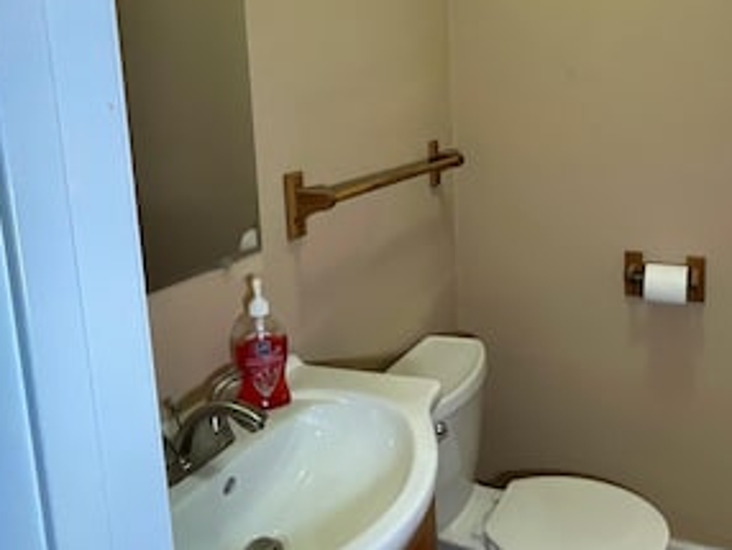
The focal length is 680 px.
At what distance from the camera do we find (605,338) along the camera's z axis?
6.36ft

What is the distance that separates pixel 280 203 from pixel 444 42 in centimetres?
84

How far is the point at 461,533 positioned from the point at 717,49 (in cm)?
135

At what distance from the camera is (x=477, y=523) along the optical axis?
1.70 meters

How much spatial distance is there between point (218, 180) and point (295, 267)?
278 millimetres

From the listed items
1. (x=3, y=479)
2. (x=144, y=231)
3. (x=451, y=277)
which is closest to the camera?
(x=3, y=479)

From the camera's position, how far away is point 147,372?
550 millimetres

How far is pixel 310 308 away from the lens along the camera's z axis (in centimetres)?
147

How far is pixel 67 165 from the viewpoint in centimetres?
46

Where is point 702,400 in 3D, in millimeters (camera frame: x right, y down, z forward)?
(960, 356, 1863)

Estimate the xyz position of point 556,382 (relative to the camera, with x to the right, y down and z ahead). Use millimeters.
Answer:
(586, 318, 2055)

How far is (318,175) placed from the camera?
4.69ft

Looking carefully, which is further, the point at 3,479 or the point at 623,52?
the point at 623,52

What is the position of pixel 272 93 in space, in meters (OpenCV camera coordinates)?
(-0.16, -0.34, 1.28)

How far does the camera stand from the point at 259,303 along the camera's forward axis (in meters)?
1.16

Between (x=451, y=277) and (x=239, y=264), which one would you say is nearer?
(x=239, y=264)

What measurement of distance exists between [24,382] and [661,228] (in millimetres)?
1662

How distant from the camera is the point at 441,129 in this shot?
1924mm

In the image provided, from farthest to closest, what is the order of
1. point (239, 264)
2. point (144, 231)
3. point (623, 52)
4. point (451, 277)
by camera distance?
point (451, 277) > point (623, 52) > point (239, 264) > point (144, 231)

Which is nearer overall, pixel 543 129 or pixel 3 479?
pixel 3 479

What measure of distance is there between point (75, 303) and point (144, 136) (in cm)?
63

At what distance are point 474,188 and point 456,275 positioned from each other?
0.28 m

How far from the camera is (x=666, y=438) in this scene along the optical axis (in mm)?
1948
